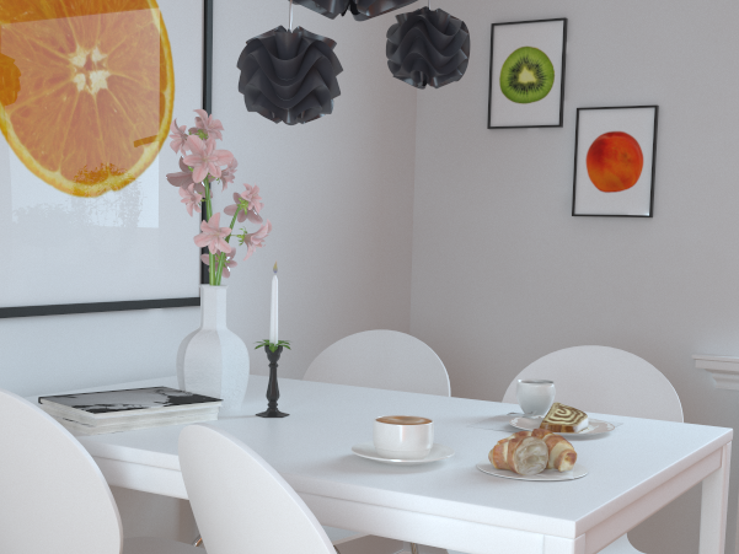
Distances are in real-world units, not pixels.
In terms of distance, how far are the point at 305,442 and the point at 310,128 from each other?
1453 mm

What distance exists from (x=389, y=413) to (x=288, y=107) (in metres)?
0.66

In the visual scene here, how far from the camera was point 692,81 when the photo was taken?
3113mm

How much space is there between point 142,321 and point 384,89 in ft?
4.10

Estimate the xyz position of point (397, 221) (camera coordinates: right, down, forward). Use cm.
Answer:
(9, -18, 351)

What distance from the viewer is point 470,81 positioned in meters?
3.48

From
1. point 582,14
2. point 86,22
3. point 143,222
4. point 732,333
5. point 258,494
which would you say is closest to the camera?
point 258,494

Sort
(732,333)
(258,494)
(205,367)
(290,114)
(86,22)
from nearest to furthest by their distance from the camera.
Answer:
(258,494)
(290,114)
(205,367)
(86,22)
(732,333)

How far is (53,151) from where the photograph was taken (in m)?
2.28

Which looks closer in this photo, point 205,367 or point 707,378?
point 205,367

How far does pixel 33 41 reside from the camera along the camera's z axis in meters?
2.23

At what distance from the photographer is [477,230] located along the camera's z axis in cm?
348

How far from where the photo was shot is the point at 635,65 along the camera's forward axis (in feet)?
10.5

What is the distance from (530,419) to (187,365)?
0.66 m

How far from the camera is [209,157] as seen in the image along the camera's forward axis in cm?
211

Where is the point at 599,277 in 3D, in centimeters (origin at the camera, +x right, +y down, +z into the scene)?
(69, 0, 327)

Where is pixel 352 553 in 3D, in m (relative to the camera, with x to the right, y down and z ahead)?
(-0.05, 0.86, 3.36)

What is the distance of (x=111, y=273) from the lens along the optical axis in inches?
95.5

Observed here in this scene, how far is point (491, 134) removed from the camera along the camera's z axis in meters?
3.44

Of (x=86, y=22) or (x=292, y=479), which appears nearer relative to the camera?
(x=292, y=479)

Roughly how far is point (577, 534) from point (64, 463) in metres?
0.79

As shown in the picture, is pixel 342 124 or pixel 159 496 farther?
pixel 342 124

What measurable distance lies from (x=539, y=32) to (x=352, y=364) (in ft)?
4.01
